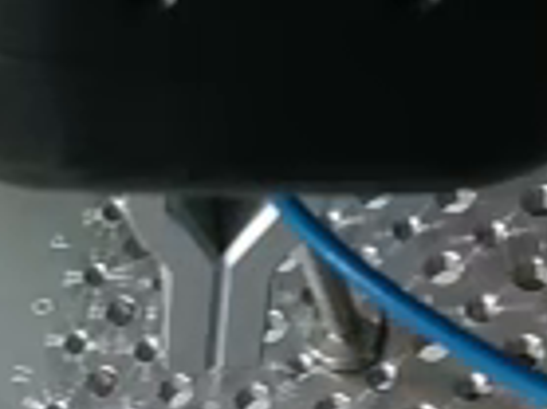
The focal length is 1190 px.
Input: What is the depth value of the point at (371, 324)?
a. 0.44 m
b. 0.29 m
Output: b
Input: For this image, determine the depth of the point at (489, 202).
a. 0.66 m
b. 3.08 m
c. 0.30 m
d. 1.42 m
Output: c
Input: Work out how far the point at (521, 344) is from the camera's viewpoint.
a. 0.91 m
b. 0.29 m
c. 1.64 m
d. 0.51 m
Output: b
